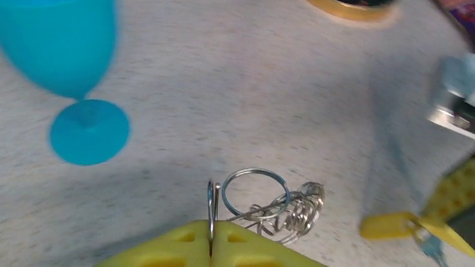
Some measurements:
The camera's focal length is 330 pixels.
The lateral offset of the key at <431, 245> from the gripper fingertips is 16.8 cm to the right.
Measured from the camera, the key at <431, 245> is 24.6 cm away.
